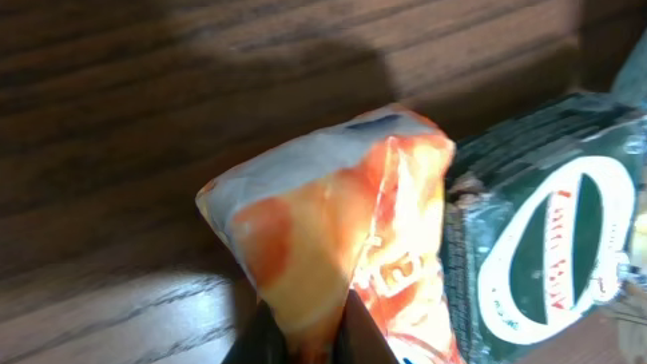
[request] how far the point at (352,355) from the point at (104,336)
(in meters) Leave out the unit.
[reply] 0.060
[request] how far the point at (74,336) from the point at (518,175)
(in meters) Leave out the unit.
[reply] 0.105
[request] how far the point at (294,151) from the point at (189,332)
(in meters) Leave out the unit.
[reply] 0.055
[request] please estimate depth for the point at (518,175)
(in meters) Leave out the unit.
[reply] 0.102
[request] Depth estimate for the point at (189,332), please. (in meters) Leave out the unit.
[reply] 0.104
[request] How far back from the lens is the point at (626,22) (meters)? Leave out the unit.
[reply] 0.135
